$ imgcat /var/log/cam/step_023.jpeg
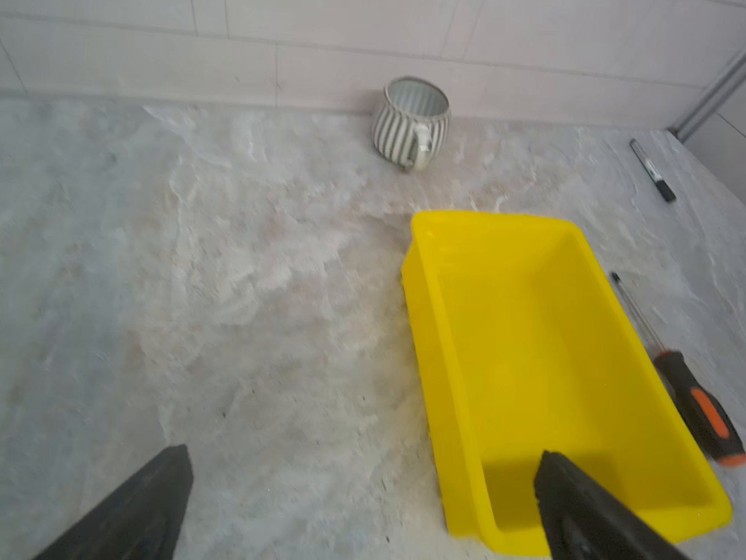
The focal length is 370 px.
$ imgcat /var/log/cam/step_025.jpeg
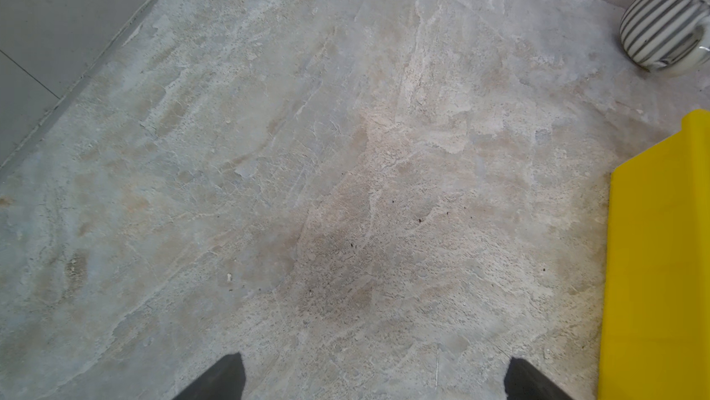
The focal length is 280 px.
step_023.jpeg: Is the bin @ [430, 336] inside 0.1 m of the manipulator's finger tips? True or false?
false
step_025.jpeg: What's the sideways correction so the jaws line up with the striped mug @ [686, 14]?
Close to 0.285 m to the right.
